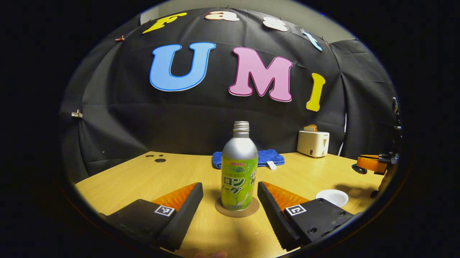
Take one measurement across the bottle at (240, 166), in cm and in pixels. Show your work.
Actual span ≈ 5.5 cm
Edges: (221, 166), (257, 167)
Span in pixels = √((257 - 221)² + (167 - 166)²) = 36 px
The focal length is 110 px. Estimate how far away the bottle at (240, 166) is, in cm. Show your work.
Depth = focal length × actual span / span in pixels = 110 × 5.5 / 36 = 16.8 cm
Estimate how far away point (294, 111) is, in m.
0.55
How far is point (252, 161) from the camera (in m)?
0.16
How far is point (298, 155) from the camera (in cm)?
55.4
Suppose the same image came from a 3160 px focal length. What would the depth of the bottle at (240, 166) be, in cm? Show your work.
Depth = focal length × actual span / span in pixels = 3160 × 5.5 / 36 = 482.8 cm
